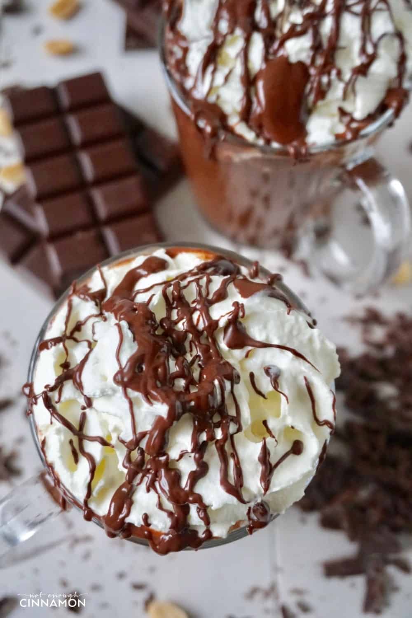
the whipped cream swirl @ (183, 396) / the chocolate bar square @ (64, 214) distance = 136 mm
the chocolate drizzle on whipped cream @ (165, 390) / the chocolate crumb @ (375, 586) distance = 136 mm
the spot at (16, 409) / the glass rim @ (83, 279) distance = 90 mm
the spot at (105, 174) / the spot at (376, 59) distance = 117 mm
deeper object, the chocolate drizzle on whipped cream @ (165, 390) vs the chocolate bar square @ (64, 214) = The chocolate bar square
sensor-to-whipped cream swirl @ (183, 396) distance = 247 mm
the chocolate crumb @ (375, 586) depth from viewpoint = 336 mm
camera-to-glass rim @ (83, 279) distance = 286 mm
